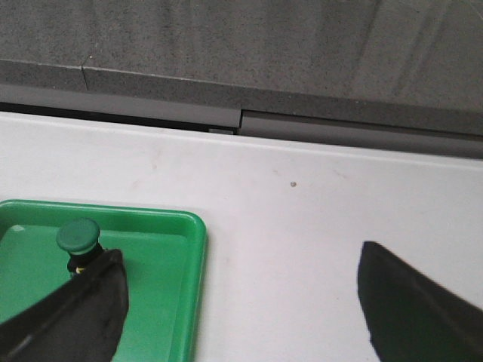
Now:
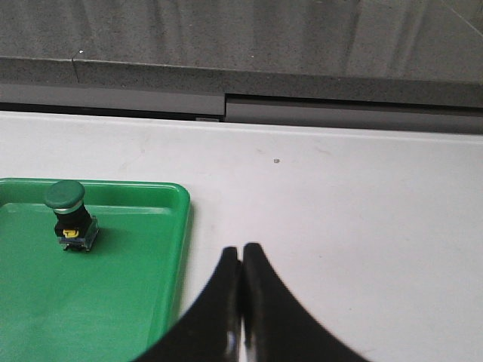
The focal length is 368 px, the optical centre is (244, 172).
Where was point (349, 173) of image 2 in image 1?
[368, 202]
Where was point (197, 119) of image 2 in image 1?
[210, 131]
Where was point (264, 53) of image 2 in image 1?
[285, 65]
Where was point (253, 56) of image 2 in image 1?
[274, 70]
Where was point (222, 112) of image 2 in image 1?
[236, 125]
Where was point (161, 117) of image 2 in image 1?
[172, 127]
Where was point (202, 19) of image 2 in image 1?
[218, 19]
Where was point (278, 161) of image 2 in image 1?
[294, 184]
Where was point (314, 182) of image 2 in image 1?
[332, 211]
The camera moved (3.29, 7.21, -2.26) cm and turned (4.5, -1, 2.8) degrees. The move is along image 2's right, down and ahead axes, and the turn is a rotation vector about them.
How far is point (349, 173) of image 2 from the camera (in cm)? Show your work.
Match in image 1: (368, 202)
Lens distortion: small
Corrected for the turn = (368, 202) rotated by (-4.5, 1, -2.8) degrees = (378, 225)
Disparity in y = 225 - 173 = 52 px
Pixels from centre = 225 - 172 = 53 px
Depth = (focal length · move down - pixels from centre · move ahead) / disparity = (368 · 7.21 - 53 · (-2.26)) / 52 = (2653.28 - (-119.78)) / 52 = 2773.06 / 52 = 53.3 cm
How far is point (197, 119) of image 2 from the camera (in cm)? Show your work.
Match in image 1: (210, 131)
Lens distortion: small
Corrected for the turn = (210, 131) rotated by (-4.5, 1, -2.8) degrees = (215, 162)
Disparity in y = 162 - 119 = 43 px
Pixels from centre = 162 - 172 = -10 px
Depth = (focal length · move down - pixels from centre · move ahead) / disparity = (368 · 7.21 - (-10) · (-2.26)) / 43 = (2653.28 - 22.6) / 43 = 2630.68 / 43 = 61.2 cm
